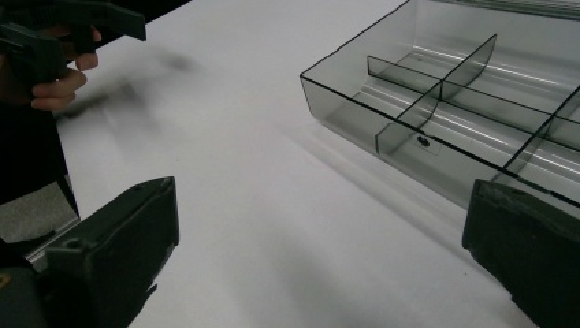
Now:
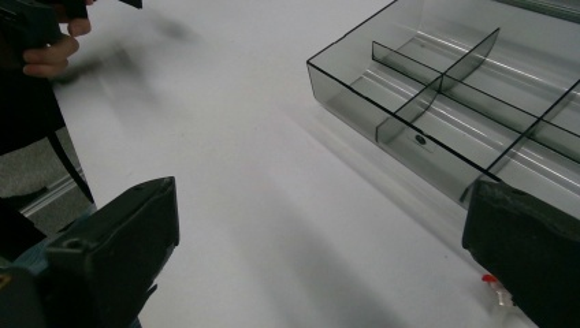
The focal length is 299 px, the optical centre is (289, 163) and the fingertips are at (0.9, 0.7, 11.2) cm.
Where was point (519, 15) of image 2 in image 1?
[515, 20]
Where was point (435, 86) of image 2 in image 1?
[435, 94]
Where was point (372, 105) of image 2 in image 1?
[370, 112]
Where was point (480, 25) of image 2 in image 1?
[476, 34]
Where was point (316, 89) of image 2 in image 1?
[312, 105]
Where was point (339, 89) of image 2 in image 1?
[337, 102]
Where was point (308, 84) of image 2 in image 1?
[304, 102]
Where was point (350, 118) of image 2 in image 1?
[349, 131]
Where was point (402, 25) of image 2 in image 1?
[397, 41]
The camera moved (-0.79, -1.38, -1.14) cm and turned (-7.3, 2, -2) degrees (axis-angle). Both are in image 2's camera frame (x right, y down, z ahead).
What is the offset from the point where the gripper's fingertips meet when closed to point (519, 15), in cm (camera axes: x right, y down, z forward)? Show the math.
Same point in image 1: (515, 20)
Lens distortion: small
Corrected for the turn = (515, 20) rotated by (7.3, -2, 2) degrees = (520, -17)
Parallax in y = -17 - 15 = -32 px
Pixels from centre = -17 - 163 = -180 px
Depth = (focal length * move down - pixels from centre * move ahead) / parallax = (299 * (-1.38) - (-180) * (-1.14)) / (-32) = (-412.62 - 205.2) / (-32) = -617.82 / (-32) = 19.3 cm
Right of the camera: about 15.0 cm
Down from the camera: about -9.7 cm
Offset = (right, down, depth) - fingertips = (15.0, -9.7, 19.3) - (0.9, 0.7, 11.2) = (14.1, -10.4, 8.1) cm
If I closed now, would that point be between the fingertips? no
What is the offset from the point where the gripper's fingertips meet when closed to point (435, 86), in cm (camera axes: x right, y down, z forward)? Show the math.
Same point in image 1: (435, 94)
Lens distortion: small
Corrected for the turn = (435, 94) rotated by (7.3, -2, 2) degrees = (430, 59)
Parallax in y = 59 - 86 = -27 px
Pixels from centre = 59 - 163 = -104 px
Depth = (focal length * move down - pixels from centre * move ahead) / parallax = (299 * (-1.38) - (-104) * (-1.14)) / (-27) = (-412.62 - 118.56) / (-27) = -531.18 / (-27) = 19.7 cm
Right of the camera = (x - centre x) * depth / focal length = (435 - 289) * 19.7 / 299 = 9.6 cm
Down from the camera = (y - centre y) * depth / focal length = (86 - 163) * 19.7 / 299 = -5.1 cm
Offset = (right, down, depth) - fingertips = (9.6, -5.1, 19.7) - (0.9, 0.7, 11.2) = (8.7, -5.8, 8.5) cm
If I closed now, would that point be between the fingertips? no
